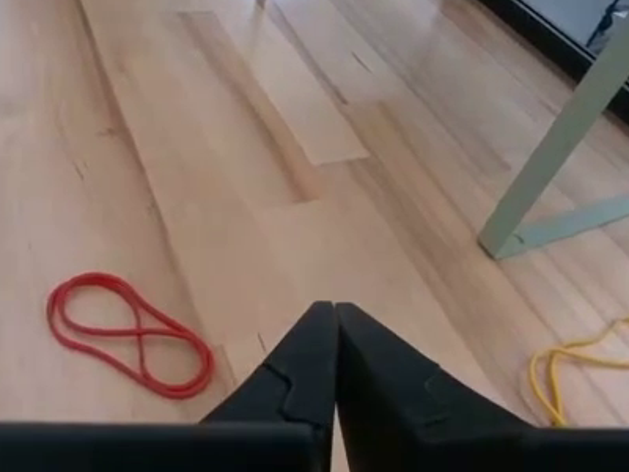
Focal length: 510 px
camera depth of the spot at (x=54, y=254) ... 8.5 in
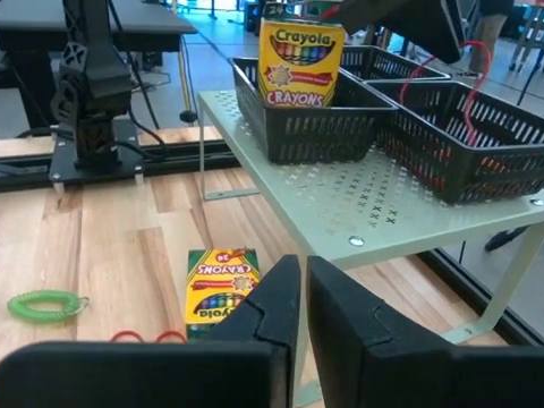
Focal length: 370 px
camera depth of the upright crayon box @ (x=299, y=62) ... 13.1 in
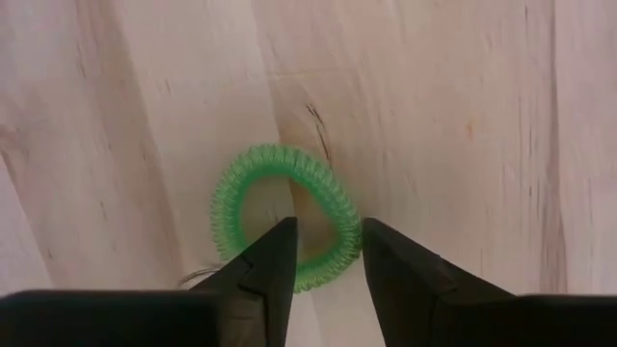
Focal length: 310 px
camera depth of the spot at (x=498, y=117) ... 3.8 in
